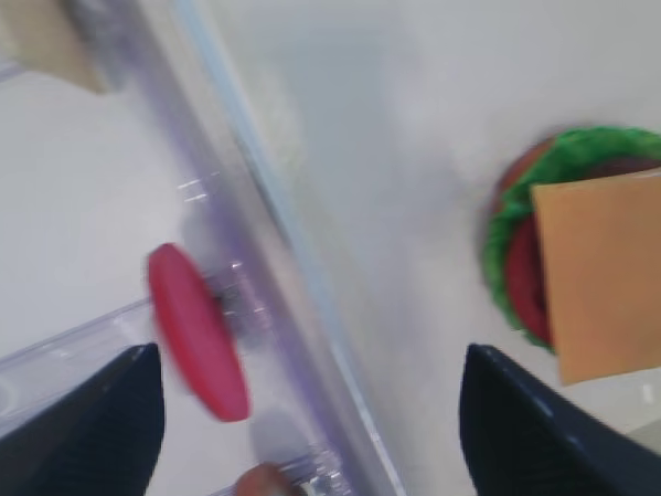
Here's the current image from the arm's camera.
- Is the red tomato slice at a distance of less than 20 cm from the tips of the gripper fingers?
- Yes.
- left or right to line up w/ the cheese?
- Looks like right.
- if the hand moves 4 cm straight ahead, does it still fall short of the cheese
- Yes.
